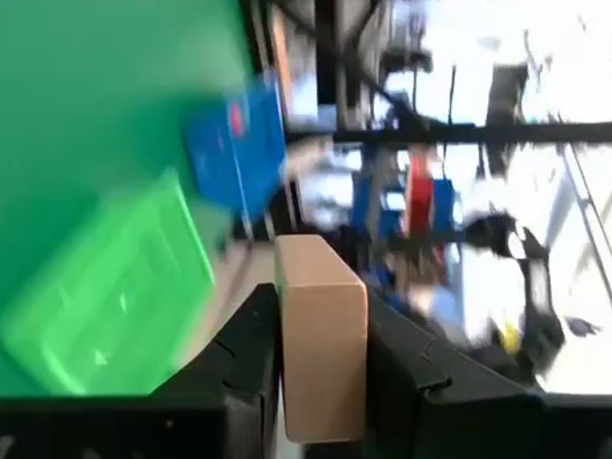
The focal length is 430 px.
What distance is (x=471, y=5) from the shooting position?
3505mm

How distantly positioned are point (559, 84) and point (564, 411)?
13.207ft

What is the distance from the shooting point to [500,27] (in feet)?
11.365

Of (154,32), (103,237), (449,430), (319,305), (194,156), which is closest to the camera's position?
(449,430)

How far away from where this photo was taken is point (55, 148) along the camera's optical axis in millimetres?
264

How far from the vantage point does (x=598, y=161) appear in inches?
143.20

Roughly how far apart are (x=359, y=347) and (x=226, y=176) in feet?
1.213

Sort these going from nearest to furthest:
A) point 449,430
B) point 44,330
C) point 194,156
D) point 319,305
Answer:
point 449,430, point 319,305, point 44,330, point 194,156

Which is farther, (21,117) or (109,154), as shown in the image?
(109,154)

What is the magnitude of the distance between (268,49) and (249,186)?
24.7cm

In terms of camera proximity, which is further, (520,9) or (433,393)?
(520,9)

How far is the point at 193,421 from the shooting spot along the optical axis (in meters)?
0.034

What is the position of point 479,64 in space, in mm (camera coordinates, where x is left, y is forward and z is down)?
(-1351, 3499, -1295)

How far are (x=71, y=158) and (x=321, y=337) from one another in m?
0.266

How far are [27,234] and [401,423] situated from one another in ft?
0.852

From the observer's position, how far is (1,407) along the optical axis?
1.30 inches

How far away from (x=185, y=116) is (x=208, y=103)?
0.163 ft

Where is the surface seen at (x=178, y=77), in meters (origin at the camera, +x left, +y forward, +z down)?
(0.122, 0.401, -0.145)

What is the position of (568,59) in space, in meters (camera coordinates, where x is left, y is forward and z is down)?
(-1.957, 3.391, -1.277)

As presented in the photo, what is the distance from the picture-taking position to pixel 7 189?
9.11 inches

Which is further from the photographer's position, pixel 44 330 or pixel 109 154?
pixel 109 154

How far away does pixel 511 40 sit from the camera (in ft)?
11.345

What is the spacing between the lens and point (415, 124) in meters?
0.616
